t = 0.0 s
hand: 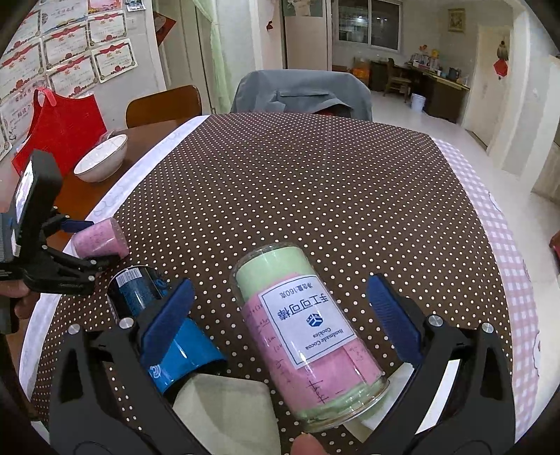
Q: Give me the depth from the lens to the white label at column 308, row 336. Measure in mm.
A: 110mm.
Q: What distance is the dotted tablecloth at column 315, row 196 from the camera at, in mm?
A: 288mm.
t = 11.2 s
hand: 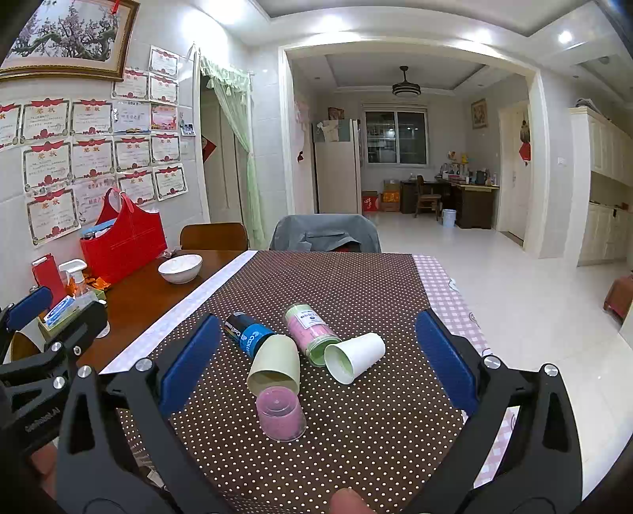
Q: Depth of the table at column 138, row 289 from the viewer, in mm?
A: 686mm.
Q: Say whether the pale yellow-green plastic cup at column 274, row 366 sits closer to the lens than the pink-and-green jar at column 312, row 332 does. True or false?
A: True.
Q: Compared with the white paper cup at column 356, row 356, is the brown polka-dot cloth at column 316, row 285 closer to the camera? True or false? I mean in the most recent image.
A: False.
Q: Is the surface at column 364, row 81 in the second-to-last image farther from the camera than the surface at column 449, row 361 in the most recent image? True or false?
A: True.
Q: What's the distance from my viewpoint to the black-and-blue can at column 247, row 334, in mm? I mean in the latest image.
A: 404mm.
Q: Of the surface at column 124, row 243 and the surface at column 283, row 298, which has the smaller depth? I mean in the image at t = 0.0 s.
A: The surface at column 283, row 298.
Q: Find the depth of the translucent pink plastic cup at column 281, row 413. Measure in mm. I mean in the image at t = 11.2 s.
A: 245mm.
